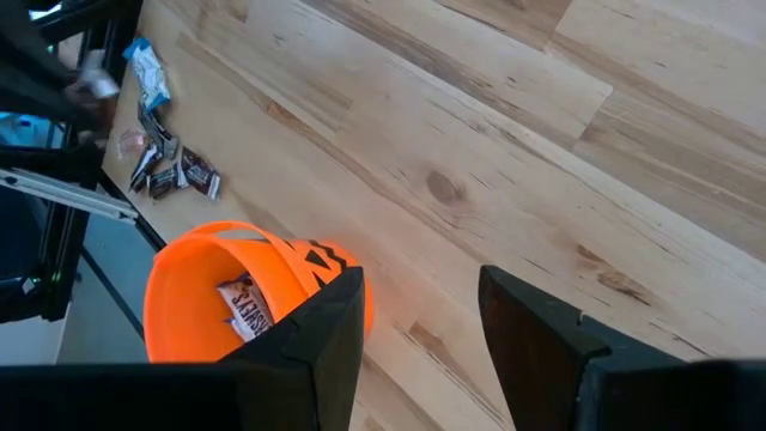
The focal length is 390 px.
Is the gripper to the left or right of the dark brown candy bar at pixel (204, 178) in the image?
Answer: right
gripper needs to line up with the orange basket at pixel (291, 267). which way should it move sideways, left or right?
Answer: left
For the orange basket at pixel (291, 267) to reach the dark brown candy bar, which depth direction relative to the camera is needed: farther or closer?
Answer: farther
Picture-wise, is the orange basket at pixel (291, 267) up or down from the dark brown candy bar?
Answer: down
